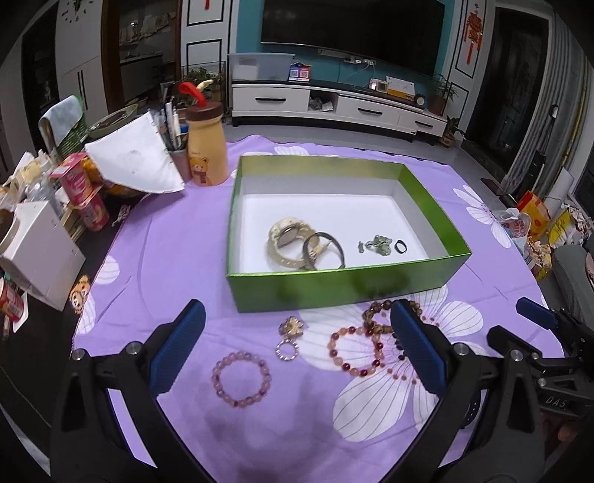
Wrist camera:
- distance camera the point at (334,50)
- 57.2 inches
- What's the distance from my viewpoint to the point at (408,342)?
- 3.3 inches
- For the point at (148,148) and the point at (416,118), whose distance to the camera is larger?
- The point at (416,118)
